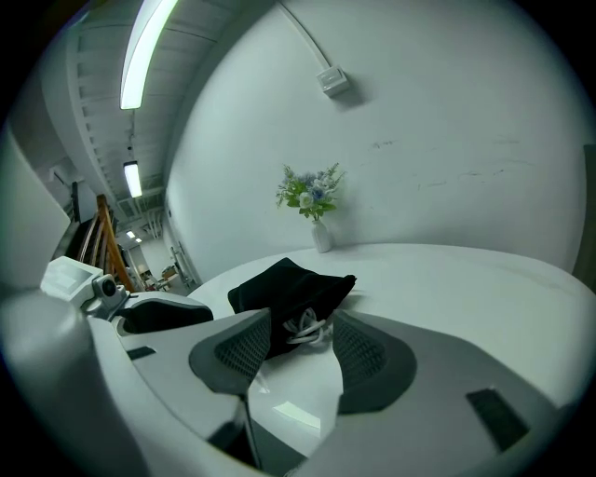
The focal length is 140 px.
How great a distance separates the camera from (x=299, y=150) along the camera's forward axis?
50.9 cm

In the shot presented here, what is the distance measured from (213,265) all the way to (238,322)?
1.894 metres

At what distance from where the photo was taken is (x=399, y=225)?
41.4 cm

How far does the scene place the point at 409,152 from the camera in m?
0.317

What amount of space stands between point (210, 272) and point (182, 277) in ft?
9.412

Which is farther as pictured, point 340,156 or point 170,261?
point 170,261

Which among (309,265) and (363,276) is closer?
(363,276)

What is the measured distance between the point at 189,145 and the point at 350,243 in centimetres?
173.6

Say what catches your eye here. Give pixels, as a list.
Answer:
- bag (285, 285)

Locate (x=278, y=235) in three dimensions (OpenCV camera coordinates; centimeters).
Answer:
(-10.7, -3.1, 74.7)

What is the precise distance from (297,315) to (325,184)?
1.243 feet

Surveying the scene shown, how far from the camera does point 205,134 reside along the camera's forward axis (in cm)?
84.6

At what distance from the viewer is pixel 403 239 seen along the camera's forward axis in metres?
0.419

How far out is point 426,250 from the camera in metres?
0.321

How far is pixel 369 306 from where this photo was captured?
9.09 inches

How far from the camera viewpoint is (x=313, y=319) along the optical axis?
21.4 cm

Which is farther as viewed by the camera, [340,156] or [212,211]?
[212,211]

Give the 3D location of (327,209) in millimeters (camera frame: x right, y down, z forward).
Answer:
(86, -96, 415)
